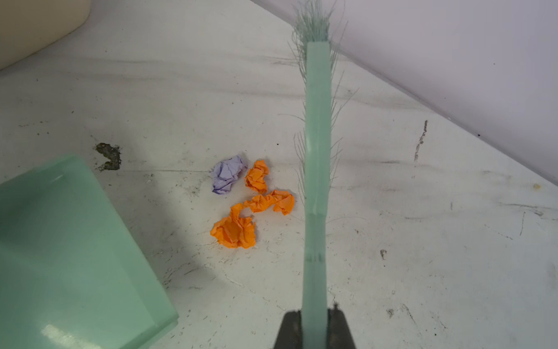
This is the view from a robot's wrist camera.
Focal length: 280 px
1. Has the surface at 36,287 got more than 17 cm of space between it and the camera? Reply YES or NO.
YES
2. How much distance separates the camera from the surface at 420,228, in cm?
31.8 cm
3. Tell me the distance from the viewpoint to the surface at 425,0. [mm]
311 mm
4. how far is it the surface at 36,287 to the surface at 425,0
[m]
0.464 m
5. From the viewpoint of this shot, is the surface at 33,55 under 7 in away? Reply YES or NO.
NO
